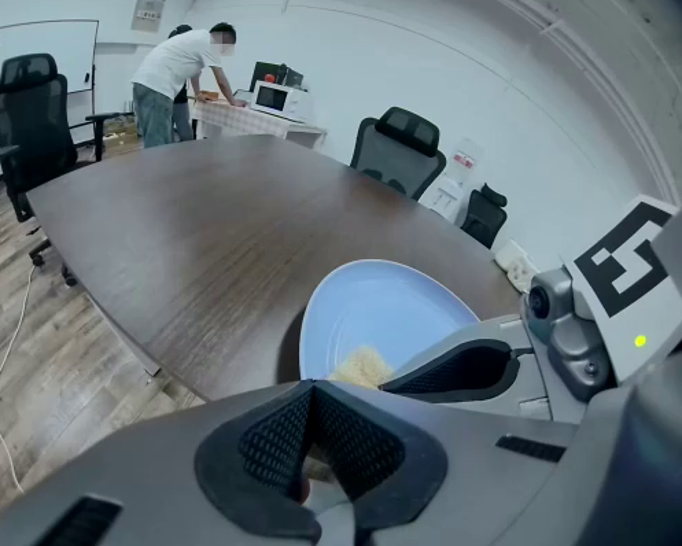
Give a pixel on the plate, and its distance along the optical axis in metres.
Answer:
(398, 313), 0.237 metres

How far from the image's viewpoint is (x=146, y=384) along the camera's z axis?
1.913ft

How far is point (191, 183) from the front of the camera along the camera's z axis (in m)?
0.264

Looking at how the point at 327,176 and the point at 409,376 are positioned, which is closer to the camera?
the point at 409,376

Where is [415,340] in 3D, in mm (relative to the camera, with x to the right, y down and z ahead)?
(83, 74, 220)

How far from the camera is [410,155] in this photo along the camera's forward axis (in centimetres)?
111.3

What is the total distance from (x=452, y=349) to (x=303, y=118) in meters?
2.153

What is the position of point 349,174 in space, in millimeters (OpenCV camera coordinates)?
(31, -310, 629)

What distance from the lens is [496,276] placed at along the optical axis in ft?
1.818

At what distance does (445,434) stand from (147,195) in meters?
0.371

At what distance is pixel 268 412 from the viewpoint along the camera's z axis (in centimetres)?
6.4

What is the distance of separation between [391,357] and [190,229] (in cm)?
25.8

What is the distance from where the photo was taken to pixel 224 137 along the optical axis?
0.493 m

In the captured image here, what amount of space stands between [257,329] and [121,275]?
0.137m

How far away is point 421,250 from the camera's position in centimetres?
41.9

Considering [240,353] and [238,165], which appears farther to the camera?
[238,165]

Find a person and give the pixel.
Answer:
[179,74]

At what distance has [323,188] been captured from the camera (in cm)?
44.3
